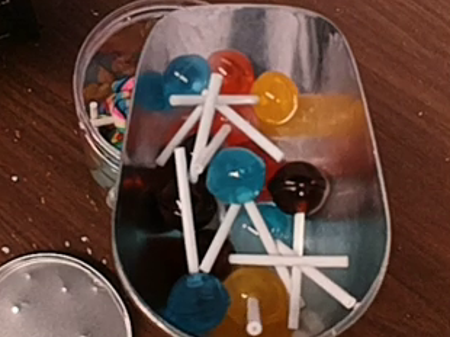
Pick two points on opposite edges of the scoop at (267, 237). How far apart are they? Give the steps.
True size ~ 6.1 cm
Edge pixels: (113, 237), (389, 237)
Size in pixels = 389 - 113 = 276 px
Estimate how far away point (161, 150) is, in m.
0.124
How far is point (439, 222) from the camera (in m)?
0.303
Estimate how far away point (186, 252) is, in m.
0.112
